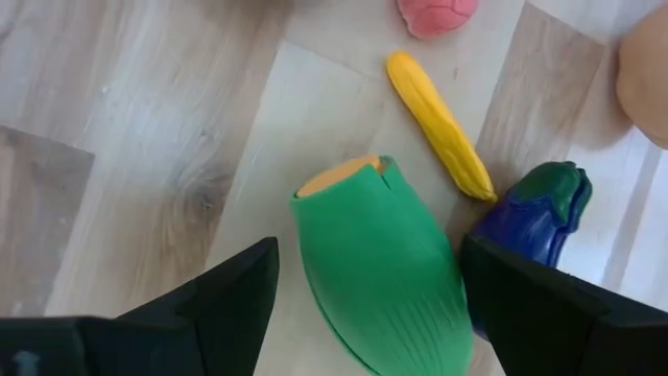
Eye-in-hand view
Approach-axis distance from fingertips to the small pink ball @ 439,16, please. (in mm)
Around 35 millimeters.
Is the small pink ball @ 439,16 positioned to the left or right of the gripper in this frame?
Right.
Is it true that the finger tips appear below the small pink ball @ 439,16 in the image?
Yes.
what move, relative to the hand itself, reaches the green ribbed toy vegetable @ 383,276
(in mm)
Right by 3 millimeters, down by 0 millimeters, back by 14 millimeters.
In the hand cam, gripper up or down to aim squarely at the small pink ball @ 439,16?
Up.
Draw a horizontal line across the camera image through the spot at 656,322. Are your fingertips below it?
No.
